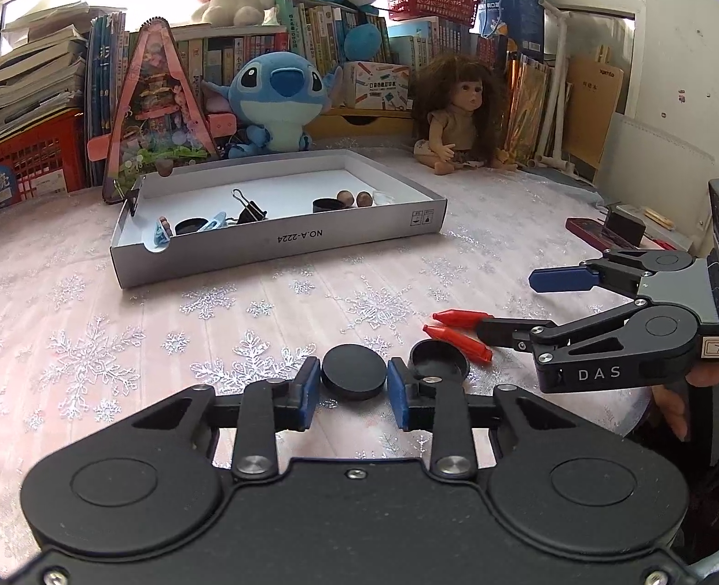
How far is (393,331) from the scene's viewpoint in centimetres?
21.1

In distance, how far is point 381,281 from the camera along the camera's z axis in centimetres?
25.5

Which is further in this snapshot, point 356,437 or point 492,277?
point 492,277

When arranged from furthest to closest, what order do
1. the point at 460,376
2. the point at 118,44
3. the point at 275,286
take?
the point at 118,44, the point at 275,286, the point at 460,376

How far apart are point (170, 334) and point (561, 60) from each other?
993 millimetres

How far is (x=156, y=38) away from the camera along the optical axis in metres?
0.280

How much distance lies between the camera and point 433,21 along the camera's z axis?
545 millimetres

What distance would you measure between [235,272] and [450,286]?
6.49 inches

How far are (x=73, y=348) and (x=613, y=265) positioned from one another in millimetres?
370

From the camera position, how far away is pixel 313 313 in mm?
218

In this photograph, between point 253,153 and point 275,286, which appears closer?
point 275,286

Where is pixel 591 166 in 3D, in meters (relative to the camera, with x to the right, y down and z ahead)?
(0.591, -0.313, 0.677)

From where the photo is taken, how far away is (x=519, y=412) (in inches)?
3.12

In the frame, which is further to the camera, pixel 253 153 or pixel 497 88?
pixel 497 88

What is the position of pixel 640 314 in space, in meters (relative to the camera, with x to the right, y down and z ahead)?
(0.144, 0.012, 0.131)

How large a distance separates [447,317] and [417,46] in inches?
24.29

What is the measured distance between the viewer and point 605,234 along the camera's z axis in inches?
15.32

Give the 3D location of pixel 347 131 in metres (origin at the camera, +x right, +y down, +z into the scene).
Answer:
(-0.022, -0.294, 0.581)

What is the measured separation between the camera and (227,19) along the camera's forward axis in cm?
42.2

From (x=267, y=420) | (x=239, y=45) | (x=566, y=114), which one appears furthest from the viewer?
(x=566, y=114)

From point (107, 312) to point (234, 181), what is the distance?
0.917 feet

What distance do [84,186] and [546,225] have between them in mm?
696

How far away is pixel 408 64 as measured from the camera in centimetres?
58.2
